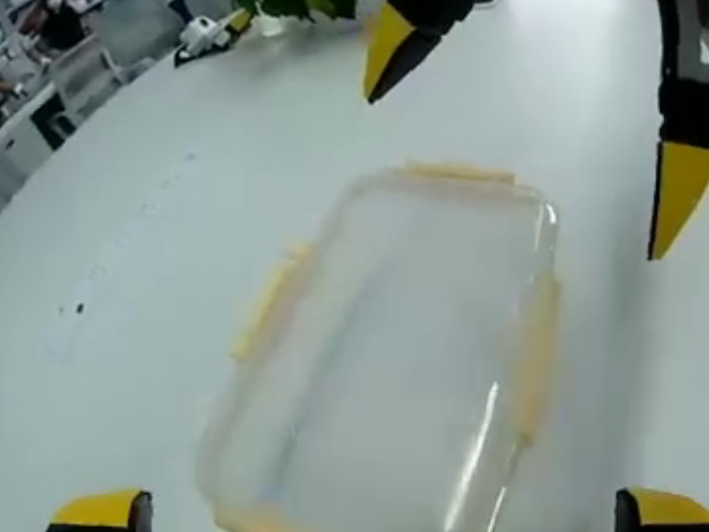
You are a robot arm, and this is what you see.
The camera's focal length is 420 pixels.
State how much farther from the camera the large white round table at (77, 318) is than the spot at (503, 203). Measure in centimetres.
roughly 6.2 cm
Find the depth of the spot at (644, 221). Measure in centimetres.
roughly 22.9 cm
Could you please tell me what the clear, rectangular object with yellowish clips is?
It looks like a clear food container or its lid, with yellowish clips along its sides.
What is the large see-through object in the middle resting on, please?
A white table
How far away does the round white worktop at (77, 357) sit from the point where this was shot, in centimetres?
roughly 29.9 cm
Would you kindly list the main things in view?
Clear container or lid with clips, white table, black and yellow gripper fingers, green leaves, blurry background furniture
